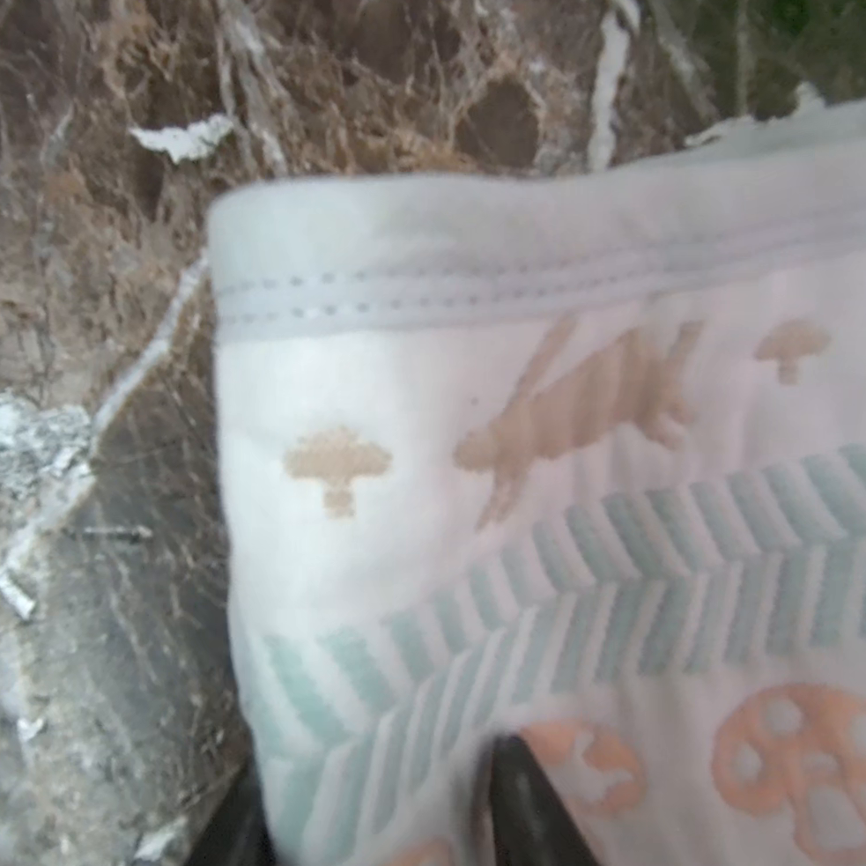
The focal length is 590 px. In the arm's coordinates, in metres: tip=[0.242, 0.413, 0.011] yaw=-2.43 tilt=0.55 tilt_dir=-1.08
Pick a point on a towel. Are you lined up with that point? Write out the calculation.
Towel: pixel (659, 478)
Going straight down, the gripper lands at: (381, 771)
Offset right in the image ~ 0.041 m
Offset up in the image ~ 0.043 m
Image right, in the arm's axes = (cos(yaw), sin(yaw)) = (cos(-2.43), sin(-2.43)) = (-0.757, -0.653)
Image up, in the arm's axes = (-sin(yaw), cos(yaw)) = (0.653, -0.757)
Move = offset right * image right + offset up * image up = 0.041 * (-0.757, -0.653) + 0.043 * (0.653, -0.757) = (-0.003, -0.059) m
New position = tip + move = (0.242, 0.413) + (-0.003, -0.059) = (0.239, 0.354) m
Length of the move = sqrt((-0.003)**2 + (-0.059)**2) = 0.059 m
Lined up (within 0.02 m)? 0.059 >= 0.02, so no
